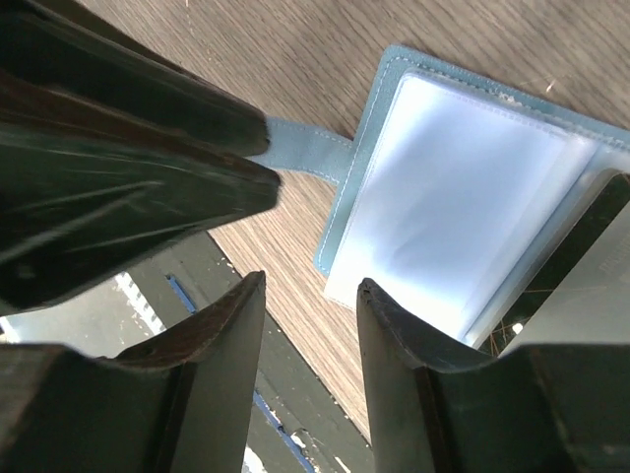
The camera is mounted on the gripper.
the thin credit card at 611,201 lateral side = Right
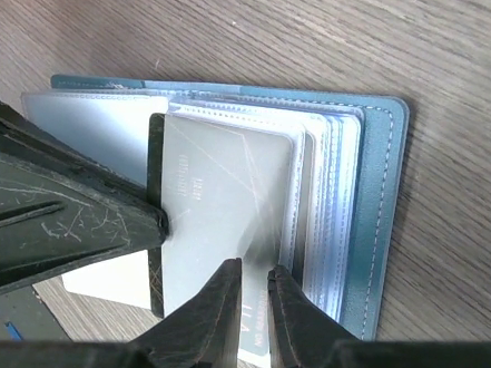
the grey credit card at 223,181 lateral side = Left
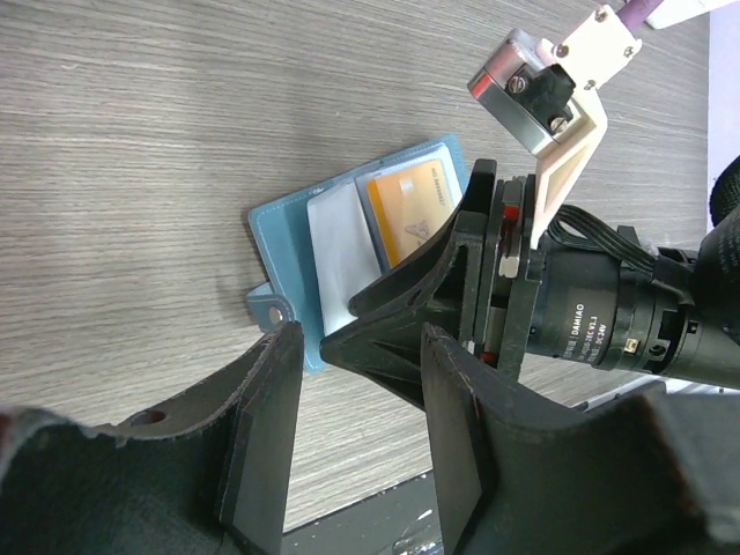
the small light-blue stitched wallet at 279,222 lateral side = Left
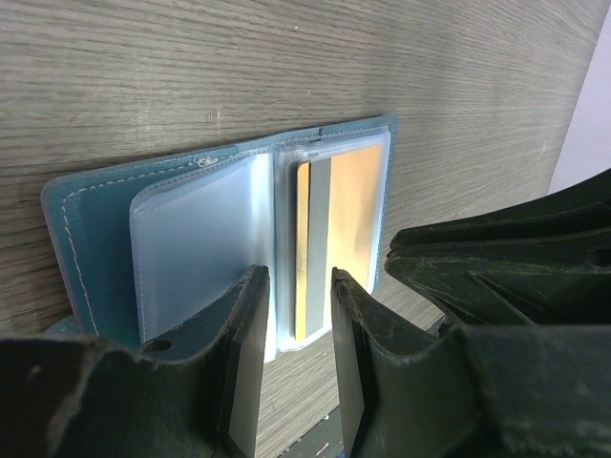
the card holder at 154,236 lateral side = Left
